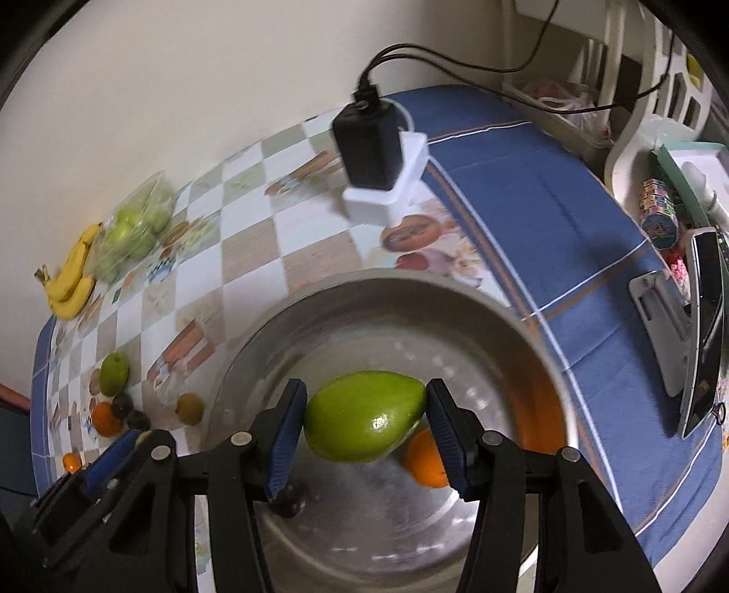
Operator: Please tell me the depth of pixel x=209, y=459 as seen from the camera. Measure in centimetres.
Robot: 6.4 cm
Operator: what depth is pixel x=177, y=369 at
Measure in centimetres.
Robot: 21.8 cm
Operator: How far into the scene is pixel x=203, y=112, counting from the camera? Measure in centimetres.
Robot: 27.7 cm
Operator: How far does the camera sit from pixel x=451, y=342? Measure in centimetres.
Robot: 17.6 cm
Operator: How far is pixel x=229, y=335 from me, looking through this camera? Measure in centimetres.
Robot: 21.9 cm
Operator: If you measured straight from pixel x=540, y=129 to pixel x=451, y=342 with a ruler, what would you get? Measure in centimetres.
Robot: 33.2 cm
